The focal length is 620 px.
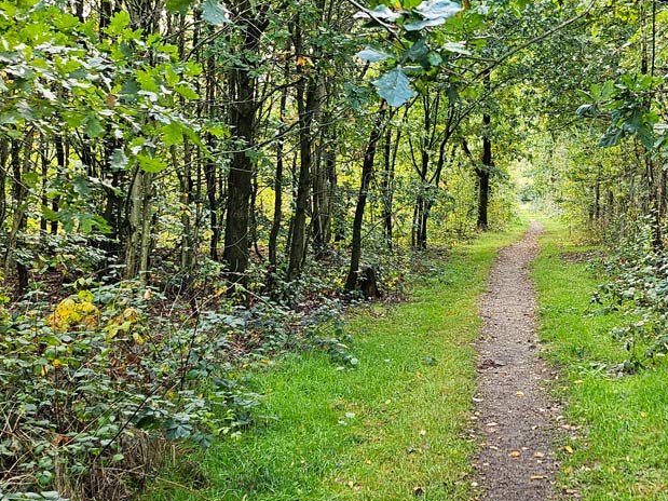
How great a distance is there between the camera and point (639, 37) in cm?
1020

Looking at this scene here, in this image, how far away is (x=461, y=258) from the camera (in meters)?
23.0

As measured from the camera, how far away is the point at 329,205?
17089 mm

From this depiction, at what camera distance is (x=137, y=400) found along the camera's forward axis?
5182 mm

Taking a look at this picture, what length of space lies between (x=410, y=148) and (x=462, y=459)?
1858 centimetres

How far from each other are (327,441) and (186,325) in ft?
6.26

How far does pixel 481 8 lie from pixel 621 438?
460cm

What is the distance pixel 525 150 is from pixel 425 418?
24034 millimetres

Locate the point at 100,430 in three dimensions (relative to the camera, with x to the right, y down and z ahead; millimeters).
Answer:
(-1693, 1354, 4876)

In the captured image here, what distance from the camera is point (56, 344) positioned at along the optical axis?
16.5ft

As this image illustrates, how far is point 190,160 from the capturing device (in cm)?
1268

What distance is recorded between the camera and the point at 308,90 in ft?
40.8

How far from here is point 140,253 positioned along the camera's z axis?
9.32 m

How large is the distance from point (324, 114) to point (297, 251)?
2956 mm

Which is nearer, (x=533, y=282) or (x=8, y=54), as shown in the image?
(x=8, y=54)

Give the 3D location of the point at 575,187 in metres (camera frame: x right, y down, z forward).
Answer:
(11.35, -2.98, 27.60)

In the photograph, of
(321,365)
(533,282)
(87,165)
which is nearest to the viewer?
(321,365)

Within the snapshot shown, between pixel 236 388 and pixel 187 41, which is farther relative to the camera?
pixel 187 41

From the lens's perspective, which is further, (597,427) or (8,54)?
(597,427)

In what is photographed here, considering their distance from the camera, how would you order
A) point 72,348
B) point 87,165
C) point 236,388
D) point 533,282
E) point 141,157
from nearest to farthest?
point 141,157 < point 72,348 < point 236,388 < point 87,165 < point 533,282

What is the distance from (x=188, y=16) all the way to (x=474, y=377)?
7300mm

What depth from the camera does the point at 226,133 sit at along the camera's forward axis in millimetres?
4018

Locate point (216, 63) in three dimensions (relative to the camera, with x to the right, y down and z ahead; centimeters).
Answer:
(-190, -317, 1129)
